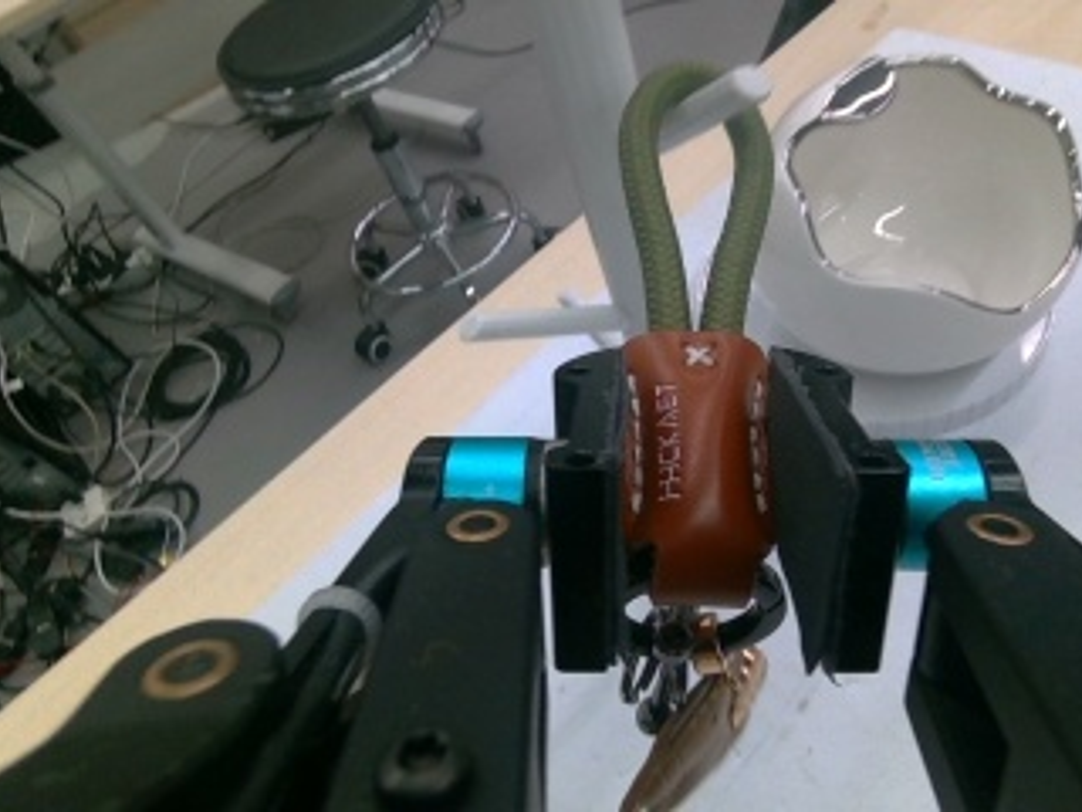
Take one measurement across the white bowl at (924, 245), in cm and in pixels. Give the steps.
Real span ≈ 13.4 cm
Edges: (905, 375), (945, 59)
Span in the image = sqrt((945 - 905)^2 + (375 - 59)^2) = 319 px
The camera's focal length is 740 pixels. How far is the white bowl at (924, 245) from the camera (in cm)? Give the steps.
Distance from the camera = focal length * real span / span in the image = 740 * 13.4 / 319 = 31.1 cm
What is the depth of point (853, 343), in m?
0.286
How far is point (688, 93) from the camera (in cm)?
14.5
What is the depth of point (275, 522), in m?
0.366
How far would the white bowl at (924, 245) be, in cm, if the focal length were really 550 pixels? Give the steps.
Distance from the camera = focal length * real span / span in the image = 550 * 13.4 / 319 = 23.1 cm
